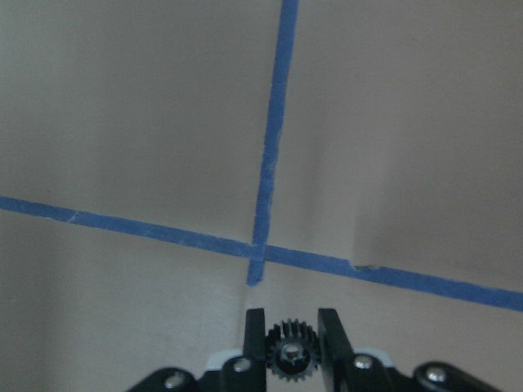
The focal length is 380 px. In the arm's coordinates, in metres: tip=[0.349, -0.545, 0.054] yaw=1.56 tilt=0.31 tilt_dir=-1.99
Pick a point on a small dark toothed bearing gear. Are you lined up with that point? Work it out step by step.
Small dark toothed bearing gear: at (292, 346)
Going straight down, the gripper lands at: (291, 332)
Gap right in the picture ≈ 0.003 m
Gap up in the picture ≈ -0.002 m
Picture right, in the arm's axes = (cos(yaw), sin(yaw)) = (cos(1.56), sin(1.56)) = (0.011, 1.000)
Picture up, in the arm's axes = (-sin(yaw), cos(yaw)) = (-1.000, 0.011)
Move = gap right · picture right + gap up · picture up = 0.003 · (0.011, 1.000) + (-0.002) · (-1.000, 0.011) = (0.002, 0.003) m
Goal = tip + move = (0.349, -0.545) + (0.002, 0.003) = (0.351, -0.542) m
Length of the move = √(0.002² + 0.003²) = 0.004 m
Lined up (within 0.02 m)? 0.004 < 0.02, so yes
